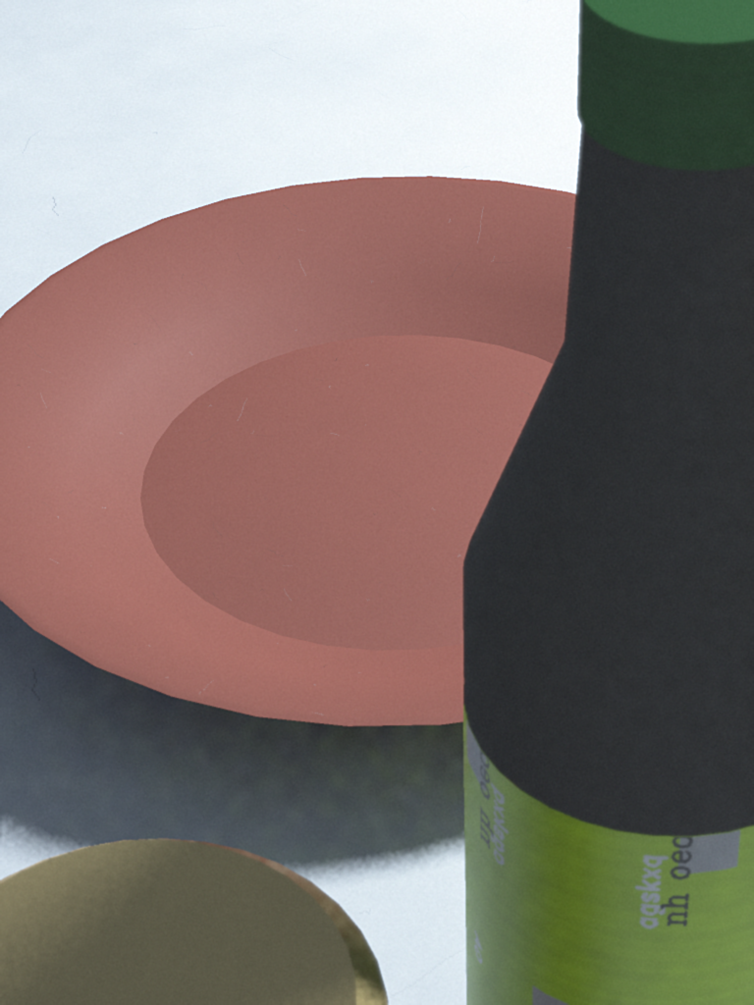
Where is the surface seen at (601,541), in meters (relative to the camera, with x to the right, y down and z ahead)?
(0.030, 0.005, 0.323)

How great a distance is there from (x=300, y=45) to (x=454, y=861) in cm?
36.1

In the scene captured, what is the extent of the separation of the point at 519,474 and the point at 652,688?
0.114ft

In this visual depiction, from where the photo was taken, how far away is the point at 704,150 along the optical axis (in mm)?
291

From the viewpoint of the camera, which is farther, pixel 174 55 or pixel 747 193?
pixel 174 55

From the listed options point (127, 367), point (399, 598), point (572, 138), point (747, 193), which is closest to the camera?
point (747, 193)

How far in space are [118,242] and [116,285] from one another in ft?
0.046

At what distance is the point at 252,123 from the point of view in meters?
0.740

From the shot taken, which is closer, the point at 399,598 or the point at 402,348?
the point at 399,598

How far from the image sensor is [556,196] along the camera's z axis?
653 millimetres

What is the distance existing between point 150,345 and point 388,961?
209mm

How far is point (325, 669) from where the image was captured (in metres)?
0.530

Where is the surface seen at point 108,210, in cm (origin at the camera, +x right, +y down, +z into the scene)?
(-7.8, -8.5, 70.2)

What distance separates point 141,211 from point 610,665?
40.1cm

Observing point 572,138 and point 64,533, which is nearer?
point 64,533

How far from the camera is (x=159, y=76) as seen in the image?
76.6cm

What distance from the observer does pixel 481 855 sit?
37.0cm

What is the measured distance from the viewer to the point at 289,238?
0.653m

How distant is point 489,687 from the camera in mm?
346

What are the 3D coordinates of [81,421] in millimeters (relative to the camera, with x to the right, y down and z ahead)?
(-73, -20, 602)

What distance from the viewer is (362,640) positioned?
0.544 metres

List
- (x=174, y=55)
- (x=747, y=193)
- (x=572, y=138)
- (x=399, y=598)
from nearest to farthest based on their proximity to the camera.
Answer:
(x=747, y=193), (x=399, y=598), (x=572, y=138), (x=174, y=55)

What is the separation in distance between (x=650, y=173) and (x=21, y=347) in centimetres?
33.7
